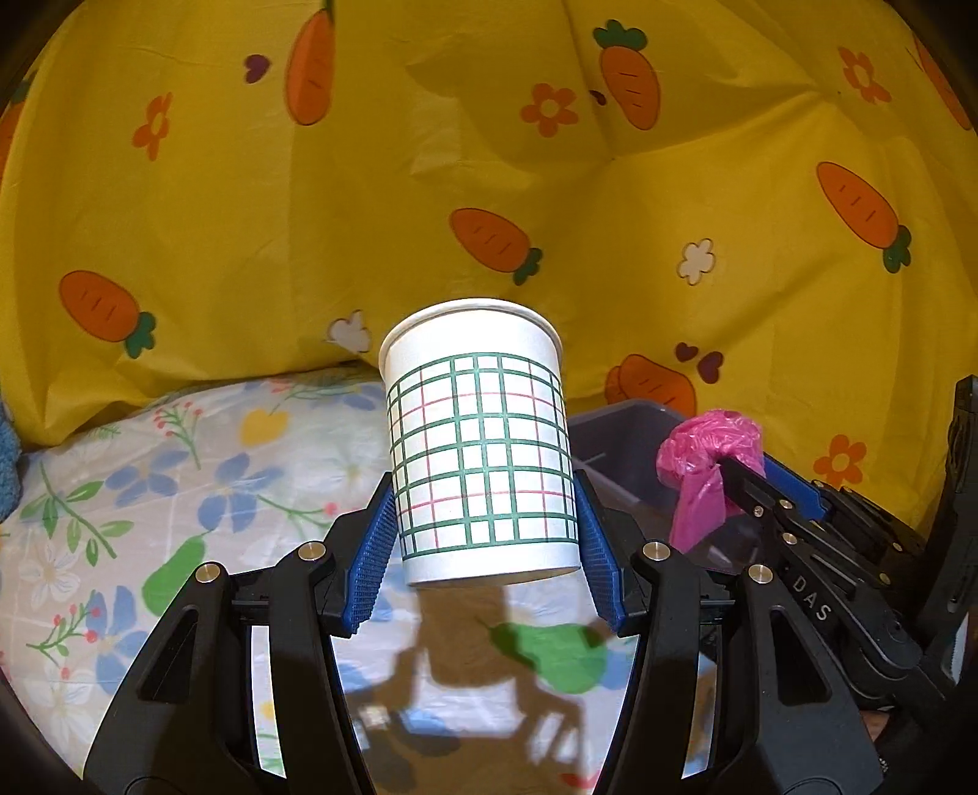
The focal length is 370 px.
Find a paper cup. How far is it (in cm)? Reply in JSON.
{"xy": [478, 446], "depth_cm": 9.2}
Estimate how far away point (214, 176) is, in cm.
24.5
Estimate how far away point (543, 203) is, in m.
0.505
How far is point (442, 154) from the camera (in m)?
0.423
